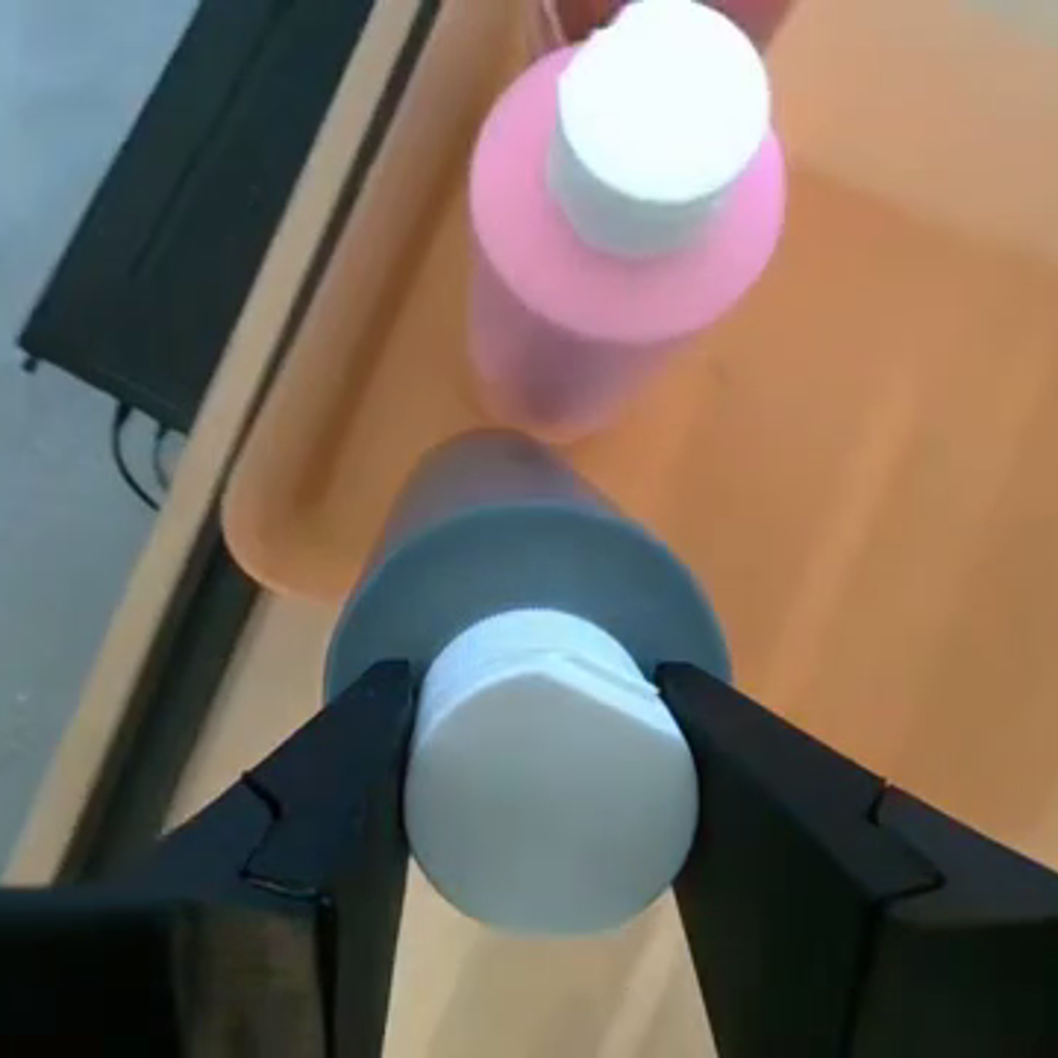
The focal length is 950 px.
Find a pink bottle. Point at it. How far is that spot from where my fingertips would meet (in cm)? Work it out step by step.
Where the fingertips would meet: at (528, 705), depth ≈ 11.0 cm
Pink bottle: at (624, 160), depth ≈ 12.2 cm
Ahead = object depth - fingertip depth = 12.2 - 11.0 = 1.2 cm
Right of the fingertips ≈ 1.4 cm
Down from the fingertips ≈ -6.8 cm
Distance = √(ahead² + right² + down²) = √(1.2² + 1.4² + (-6.8)²) = 7.0 cm
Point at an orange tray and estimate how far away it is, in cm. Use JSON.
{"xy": [933, 459], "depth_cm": 27.8}
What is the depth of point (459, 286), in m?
0.281
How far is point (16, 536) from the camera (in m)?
1.140
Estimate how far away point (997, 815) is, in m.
0.276
